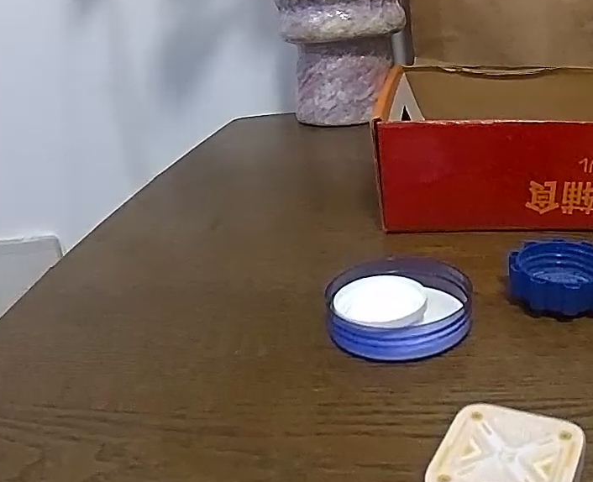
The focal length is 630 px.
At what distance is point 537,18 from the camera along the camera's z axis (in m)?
0.605

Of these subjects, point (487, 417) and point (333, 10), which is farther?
point (333, 10)

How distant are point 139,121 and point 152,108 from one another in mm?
30

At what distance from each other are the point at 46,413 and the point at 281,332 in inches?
4.83

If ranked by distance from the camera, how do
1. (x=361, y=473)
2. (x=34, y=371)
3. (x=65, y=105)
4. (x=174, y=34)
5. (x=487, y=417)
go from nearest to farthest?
(x=487, y=417), (x=361, y=473), (x=34, y=371), (x=174, y=34), (x=65, y=105)

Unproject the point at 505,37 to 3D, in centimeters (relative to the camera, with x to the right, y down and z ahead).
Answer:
(21.2, -22.7, 62.6)

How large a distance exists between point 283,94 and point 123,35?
24.9 centimetres

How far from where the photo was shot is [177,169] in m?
0.607

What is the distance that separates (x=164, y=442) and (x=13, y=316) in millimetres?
188

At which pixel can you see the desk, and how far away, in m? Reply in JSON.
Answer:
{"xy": [113, 389], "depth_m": 0.283}

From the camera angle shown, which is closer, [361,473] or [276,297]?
[361,473]

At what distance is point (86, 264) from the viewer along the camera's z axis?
0.428 m

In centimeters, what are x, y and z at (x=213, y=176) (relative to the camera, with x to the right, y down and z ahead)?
(-7.6, -5.9, 56.7)

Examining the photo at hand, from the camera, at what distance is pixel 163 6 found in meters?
0.791

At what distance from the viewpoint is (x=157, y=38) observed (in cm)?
81.1

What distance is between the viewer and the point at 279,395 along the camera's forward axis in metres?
0.258

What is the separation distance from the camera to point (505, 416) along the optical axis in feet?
0.578

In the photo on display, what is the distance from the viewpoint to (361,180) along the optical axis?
49.6 centimetres
